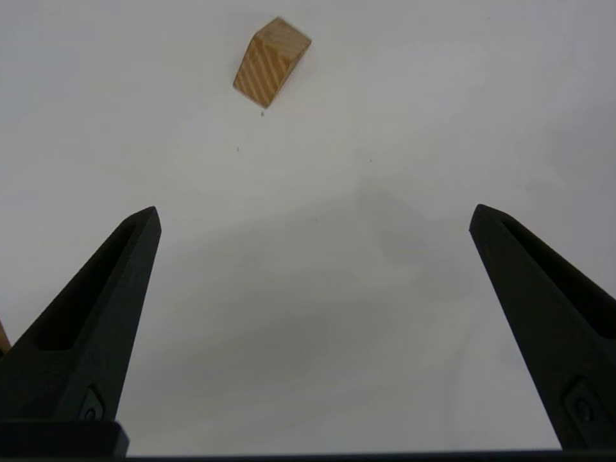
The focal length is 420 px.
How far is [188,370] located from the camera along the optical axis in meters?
0.25

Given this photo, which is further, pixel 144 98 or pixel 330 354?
pixel 330 354

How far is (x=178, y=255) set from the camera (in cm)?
24.8

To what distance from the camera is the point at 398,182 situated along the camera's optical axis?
9.98 inches

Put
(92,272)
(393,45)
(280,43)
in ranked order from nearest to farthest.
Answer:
1. (92,272)
2. (280,43)
3. (393,45)

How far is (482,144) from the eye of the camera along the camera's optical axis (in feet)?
0.84

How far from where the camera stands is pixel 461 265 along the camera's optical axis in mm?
261

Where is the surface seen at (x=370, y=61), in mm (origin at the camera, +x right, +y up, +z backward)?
(36, 100, -246)

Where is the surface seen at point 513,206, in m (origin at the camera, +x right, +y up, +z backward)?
(0.127, 0.015, -0.260)

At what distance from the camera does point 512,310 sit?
10.5 centimetres

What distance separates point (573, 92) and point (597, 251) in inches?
3.93

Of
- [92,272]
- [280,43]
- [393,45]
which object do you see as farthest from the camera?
[393,45]

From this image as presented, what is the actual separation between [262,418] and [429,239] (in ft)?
0.51

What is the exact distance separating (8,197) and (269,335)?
0.581 feet

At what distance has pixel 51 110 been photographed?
23.5 centimetres

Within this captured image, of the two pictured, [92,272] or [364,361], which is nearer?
[92,272]

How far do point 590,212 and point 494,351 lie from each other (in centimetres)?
10.6

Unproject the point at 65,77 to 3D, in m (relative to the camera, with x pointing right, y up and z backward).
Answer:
(-0.141, 0.089, -0.234)

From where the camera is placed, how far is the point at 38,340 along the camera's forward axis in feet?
0.24

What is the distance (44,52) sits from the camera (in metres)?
0.23

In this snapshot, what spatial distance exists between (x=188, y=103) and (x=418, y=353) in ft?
0.68

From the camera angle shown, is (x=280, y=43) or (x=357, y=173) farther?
(x=357, y=173)
